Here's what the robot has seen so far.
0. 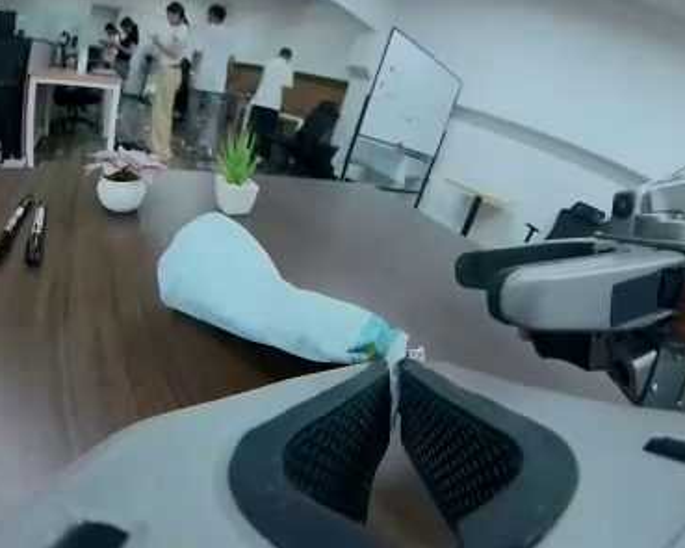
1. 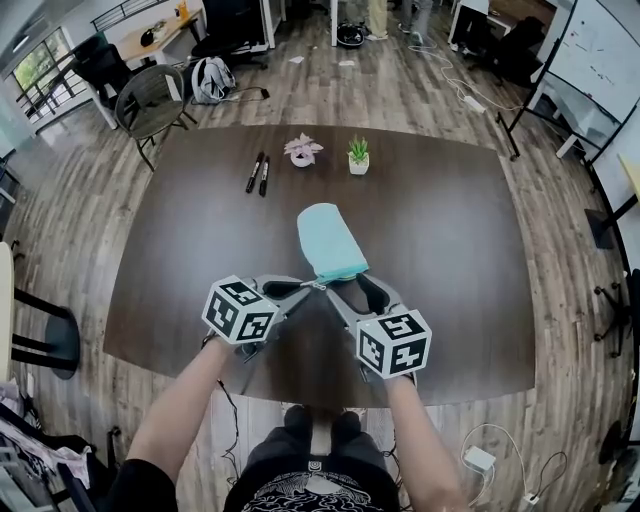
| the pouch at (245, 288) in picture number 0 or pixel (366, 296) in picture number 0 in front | The pouch at (245, 288) in picture number 0 |
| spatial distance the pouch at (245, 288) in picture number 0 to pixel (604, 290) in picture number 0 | 22.9cm |
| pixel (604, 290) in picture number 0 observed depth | 10.2cm |
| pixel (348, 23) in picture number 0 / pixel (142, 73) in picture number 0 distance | 478.9cm |
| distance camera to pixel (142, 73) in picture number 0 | 459.4cm |
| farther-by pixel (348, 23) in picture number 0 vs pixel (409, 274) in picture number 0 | 268.9cm |
